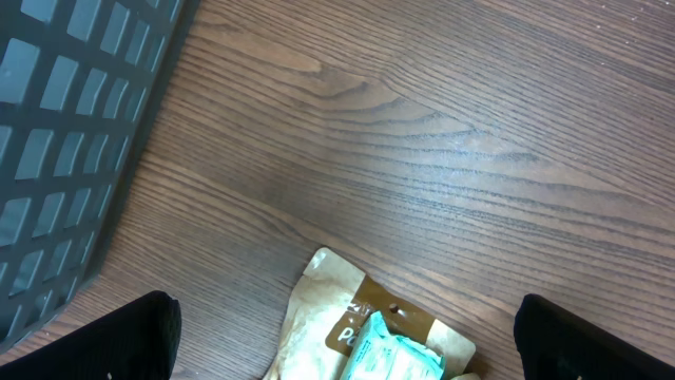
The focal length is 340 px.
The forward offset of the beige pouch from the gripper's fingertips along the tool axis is 0.133 meters.
